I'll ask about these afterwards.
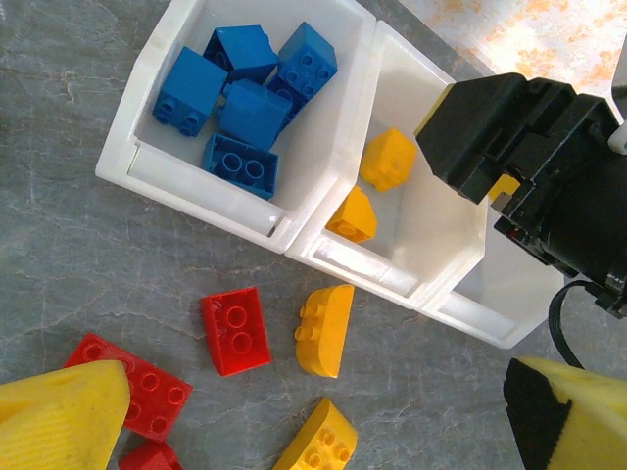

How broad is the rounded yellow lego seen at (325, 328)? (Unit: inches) 1.4 in
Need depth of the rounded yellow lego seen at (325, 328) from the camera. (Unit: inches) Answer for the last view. 10.0 in
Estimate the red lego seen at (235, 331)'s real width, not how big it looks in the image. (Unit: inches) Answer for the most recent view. 1.4 in
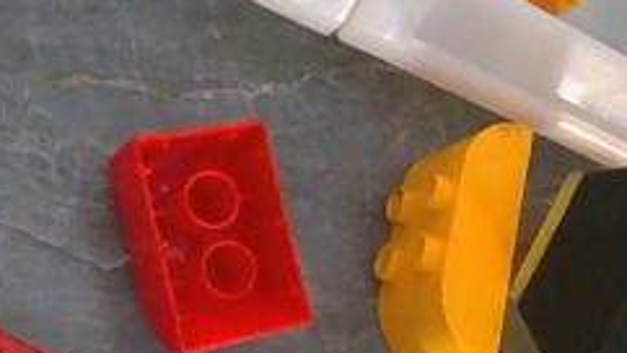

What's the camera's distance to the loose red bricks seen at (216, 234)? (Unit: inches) 8.8 in
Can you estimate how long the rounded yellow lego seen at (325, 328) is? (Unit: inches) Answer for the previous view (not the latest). 2.3 in
